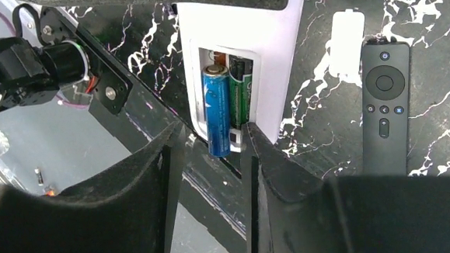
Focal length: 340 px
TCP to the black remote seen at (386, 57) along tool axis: 121 millimeters
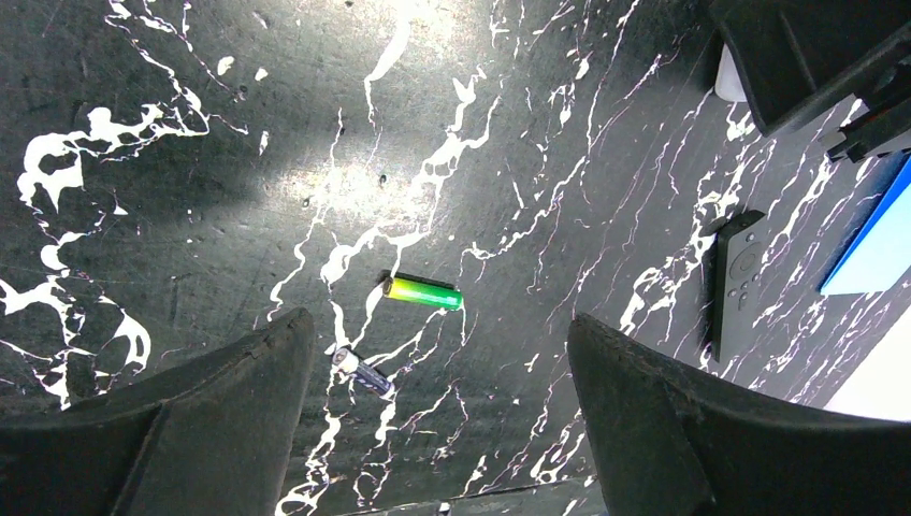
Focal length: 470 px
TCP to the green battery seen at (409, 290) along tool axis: 53 millimeters
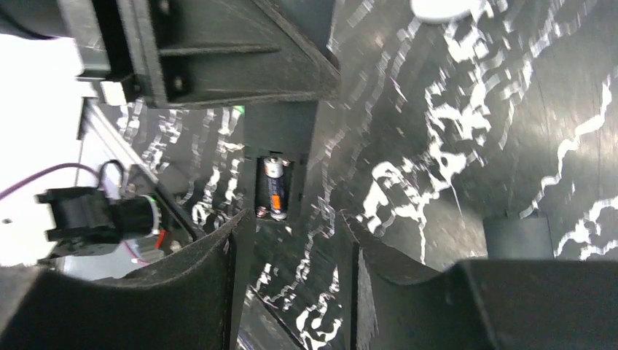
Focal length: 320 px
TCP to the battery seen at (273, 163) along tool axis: 40 millimeters
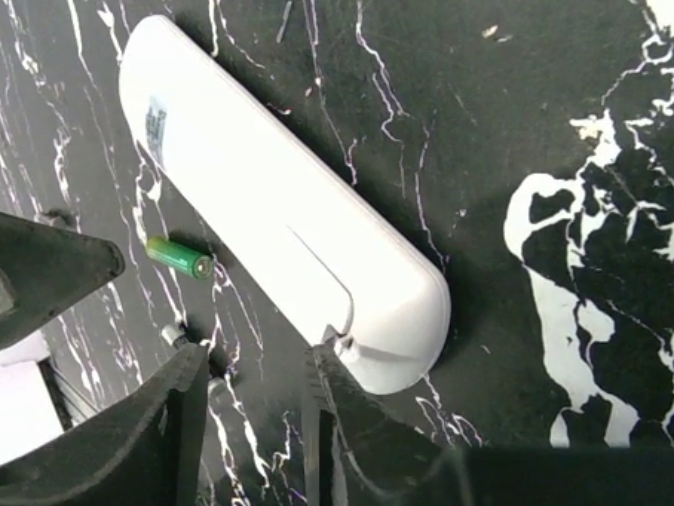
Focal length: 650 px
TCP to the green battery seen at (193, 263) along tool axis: 87 millimeters
